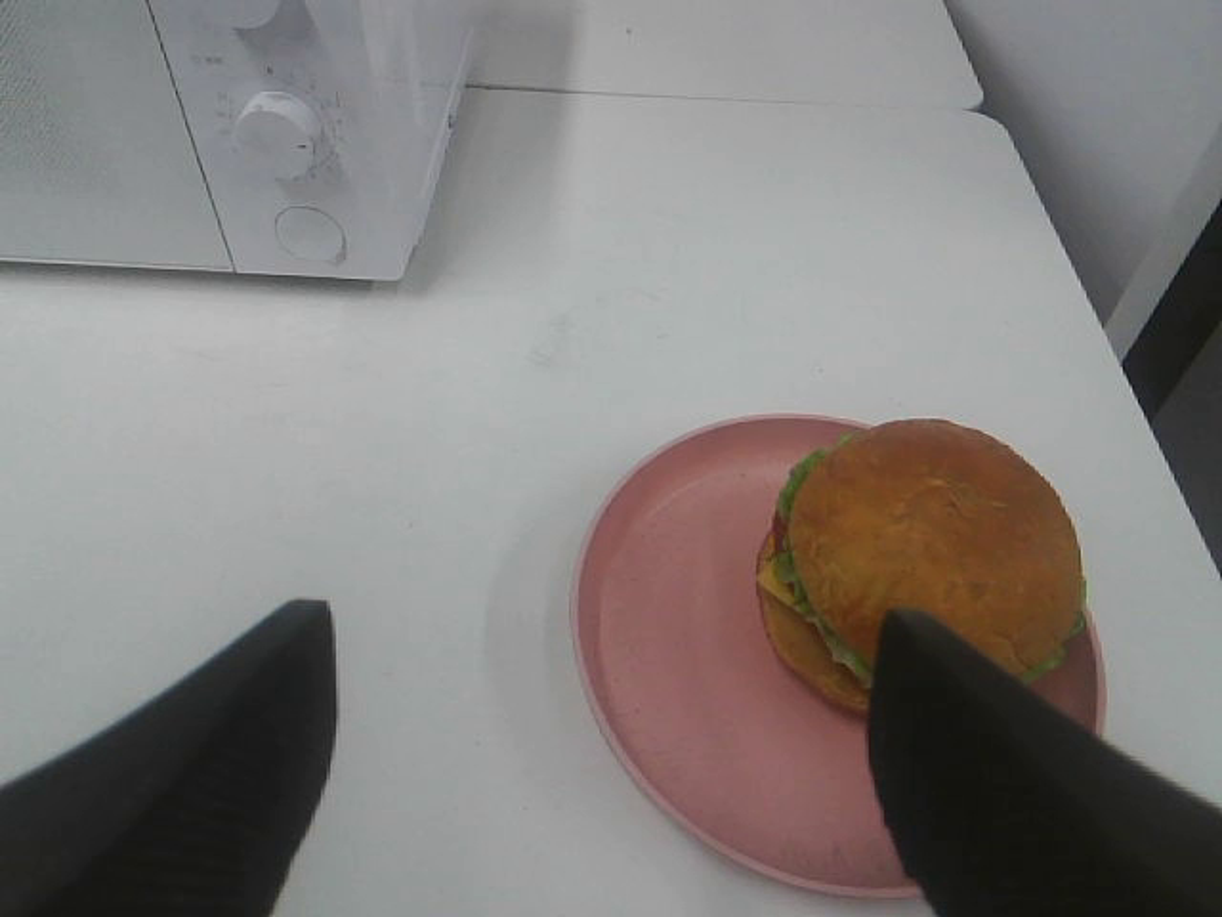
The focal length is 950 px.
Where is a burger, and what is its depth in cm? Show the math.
Pixel: (936, 537)
Edge pixels: (759, 590), (1074, 530)
Apparent size = √((1074 - 759)² + (590 - 530)²) = 321 px
Physical size ≈ 11.0 cm
Depth = focal length · physical size / apparent size = 950 · 11.0 / 321 = 32.6 cm
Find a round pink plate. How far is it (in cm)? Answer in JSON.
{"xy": [671, 648], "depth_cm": 38.8}
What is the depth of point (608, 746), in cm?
36.9
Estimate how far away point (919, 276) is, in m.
0.56
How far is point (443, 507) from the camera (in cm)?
44.2
